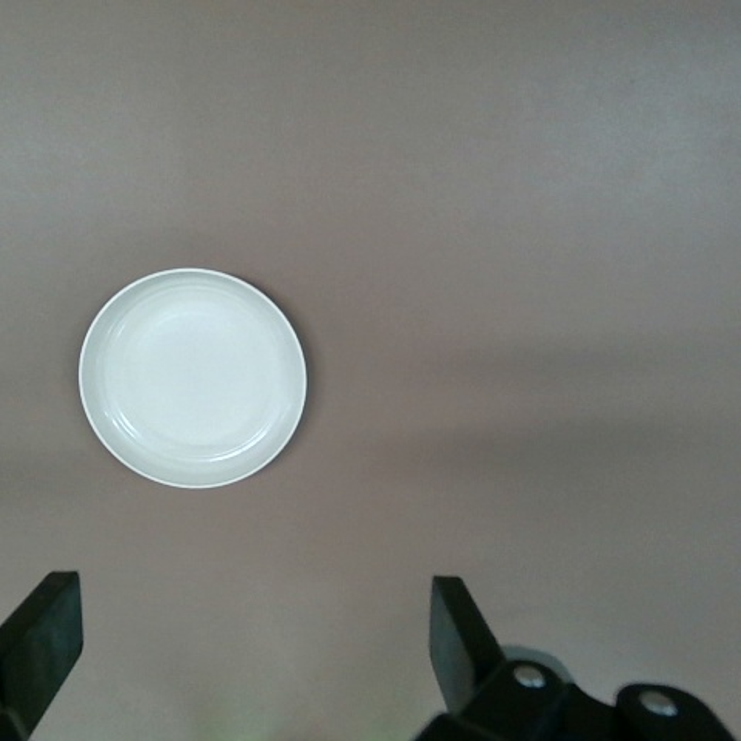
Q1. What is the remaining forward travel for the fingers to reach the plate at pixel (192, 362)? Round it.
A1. 0.38 metres ahead.

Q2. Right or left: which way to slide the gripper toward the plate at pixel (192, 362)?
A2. Left, no doubt.

